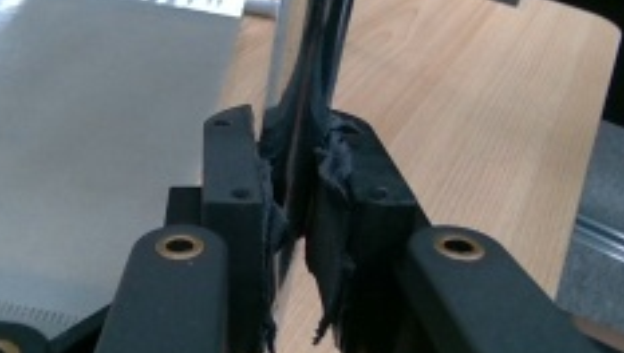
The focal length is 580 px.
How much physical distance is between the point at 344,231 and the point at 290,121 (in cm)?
2.0

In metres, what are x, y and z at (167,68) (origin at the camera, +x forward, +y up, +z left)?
(0.288, 0.055, 0.074)

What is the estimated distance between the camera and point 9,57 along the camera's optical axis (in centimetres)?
26.7

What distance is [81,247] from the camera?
192 mm

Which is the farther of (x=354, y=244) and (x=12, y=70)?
(x=12, y=70)

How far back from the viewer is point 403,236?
81mm

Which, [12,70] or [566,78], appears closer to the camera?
[12,70]

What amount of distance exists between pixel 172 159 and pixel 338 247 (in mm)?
165

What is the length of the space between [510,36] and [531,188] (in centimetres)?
16.4

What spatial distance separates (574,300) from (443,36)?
0.961 m

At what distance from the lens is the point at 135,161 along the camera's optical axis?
9.07 inches

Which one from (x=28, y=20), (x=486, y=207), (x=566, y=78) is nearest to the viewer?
(x=486, y=207)

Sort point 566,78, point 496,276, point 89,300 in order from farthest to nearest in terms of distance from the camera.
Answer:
point 566,78 → point 89,300 → point 496,276

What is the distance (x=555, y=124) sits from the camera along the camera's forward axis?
0.319 m

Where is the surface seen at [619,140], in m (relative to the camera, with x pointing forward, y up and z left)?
(1.678, 0.099, -0.808)

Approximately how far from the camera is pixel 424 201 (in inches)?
9.77

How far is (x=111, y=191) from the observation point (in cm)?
21.5

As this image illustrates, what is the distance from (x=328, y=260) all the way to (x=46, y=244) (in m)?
0.137

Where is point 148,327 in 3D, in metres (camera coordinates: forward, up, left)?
(0.060, -0.016, 0.017)

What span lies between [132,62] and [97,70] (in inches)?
0.74

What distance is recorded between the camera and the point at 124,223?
205mm

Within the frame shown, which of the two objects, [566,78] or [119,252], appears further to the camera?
[566,78]

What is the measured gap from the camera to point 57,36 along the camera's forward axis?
0.291m
